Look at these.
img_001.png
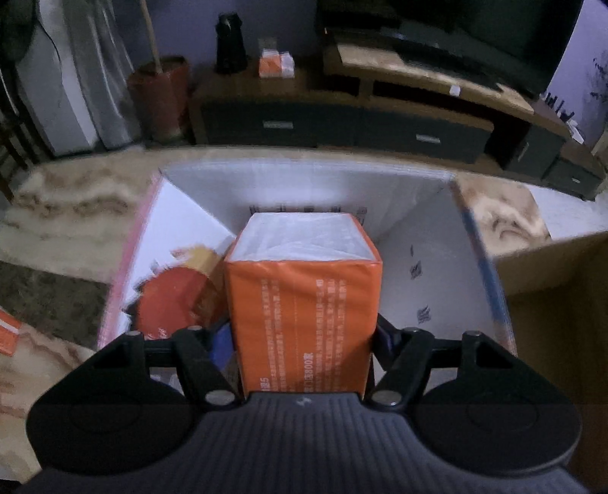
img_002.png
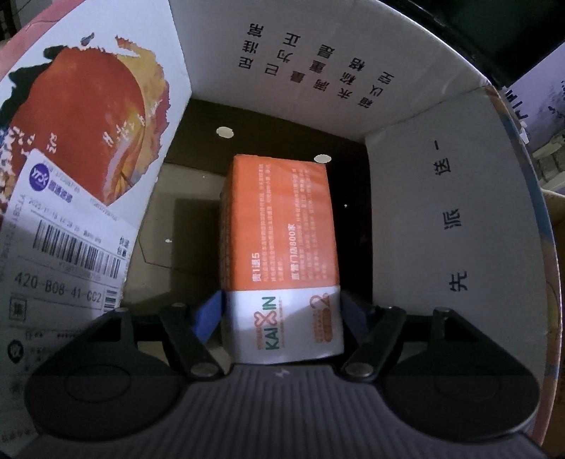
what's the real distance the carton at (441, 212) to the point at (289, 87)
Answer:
0.123 m
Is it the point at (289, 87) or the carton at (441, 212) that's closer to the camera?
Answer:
The carton at (441, 212)
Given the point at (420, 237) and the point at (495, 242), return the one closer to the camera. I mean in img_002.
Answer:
The point at (495, 242)
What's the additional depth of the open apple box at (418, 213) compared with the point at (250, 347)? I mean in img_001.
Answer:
0.097 m
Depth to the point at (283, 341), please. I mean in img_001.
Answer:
0.101 m
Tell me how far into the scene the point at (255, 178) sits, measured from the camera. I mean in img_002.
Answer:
0.129 m
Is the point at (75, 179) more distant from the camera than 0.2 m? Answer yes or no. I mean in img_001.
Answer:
Yes
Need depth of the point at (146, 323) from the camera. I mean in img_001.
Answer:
0.124 m
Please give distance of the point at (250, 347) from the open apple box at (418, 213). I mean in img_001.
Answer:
0.156 m
